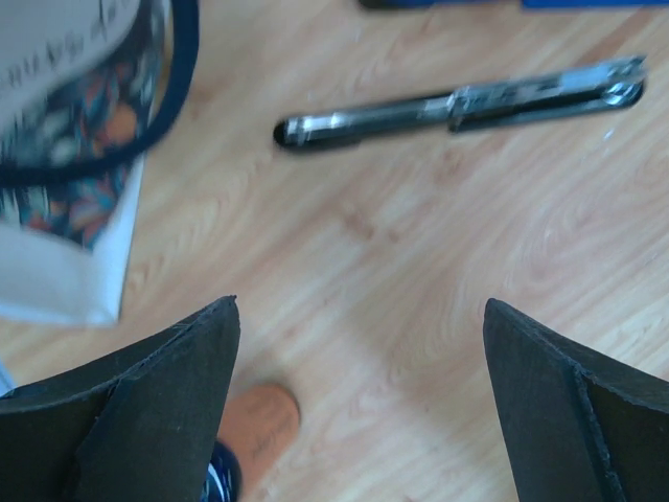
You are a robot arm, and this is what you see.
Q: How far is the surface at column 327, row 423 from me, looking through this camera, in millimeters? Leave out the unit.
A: 362
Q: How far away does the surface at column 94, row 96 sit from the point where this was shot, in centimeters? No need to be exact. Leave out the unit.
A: 30
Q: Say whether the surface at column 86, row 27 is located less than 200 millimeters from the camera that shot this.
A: No
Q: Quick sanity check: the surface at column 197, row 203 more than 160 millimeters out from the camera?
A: Yes
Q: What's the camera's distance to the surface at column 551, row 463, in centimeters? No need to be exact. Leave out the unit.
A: 9
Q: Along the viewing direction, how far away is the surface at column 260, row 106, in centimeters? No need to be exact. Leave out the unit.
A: 39
